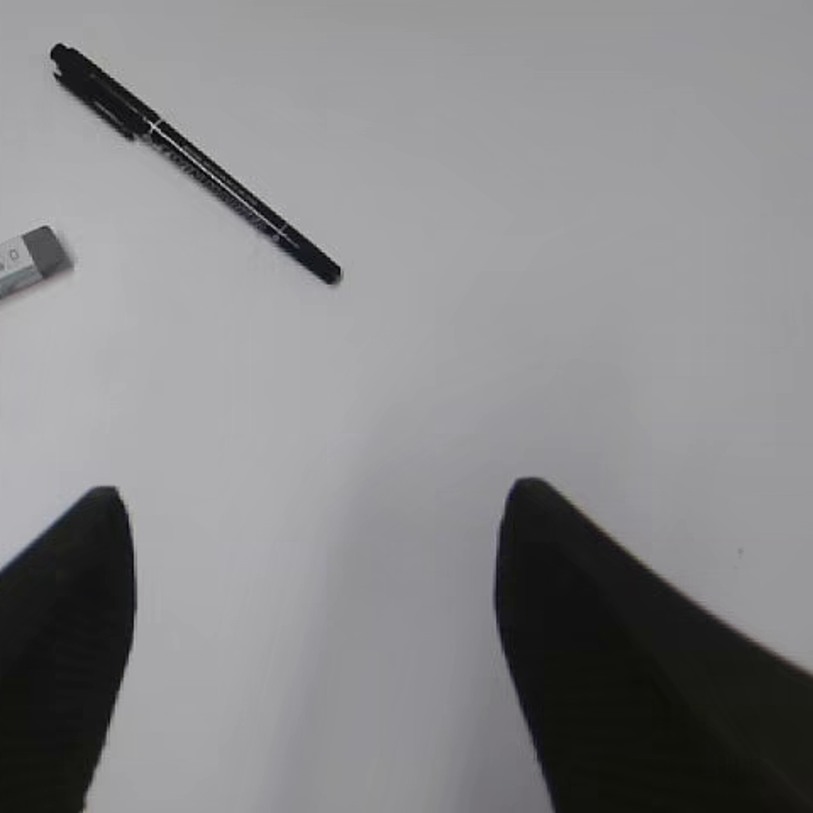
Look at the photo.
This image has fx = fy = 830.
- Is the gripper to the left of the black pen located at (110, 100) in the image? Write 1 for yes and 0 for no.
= 0
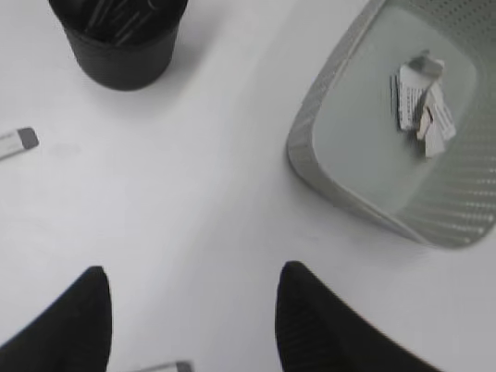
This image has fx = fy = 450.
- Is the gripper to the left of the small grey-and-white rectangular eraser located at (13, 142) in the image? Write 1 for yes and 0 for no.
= 0
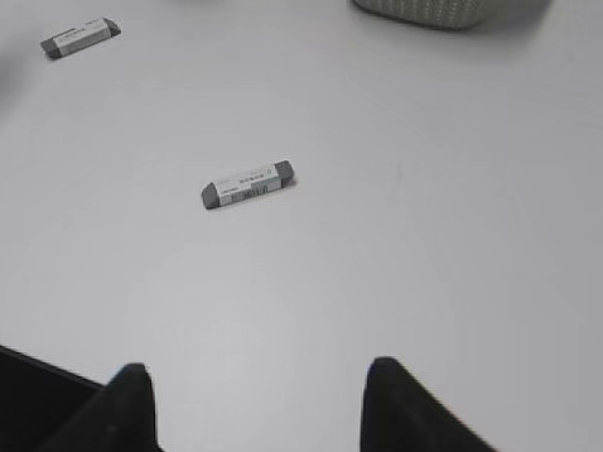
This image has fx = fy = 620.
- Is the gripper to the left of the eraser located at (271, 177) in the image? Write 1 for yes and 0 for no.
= 1
